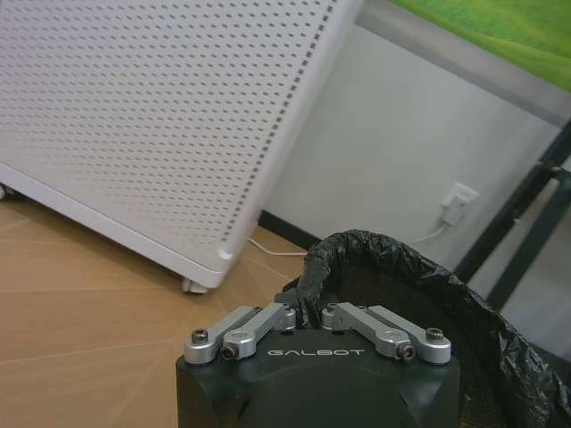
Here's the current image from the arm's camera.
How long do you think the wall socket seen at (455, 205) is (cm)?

12.5

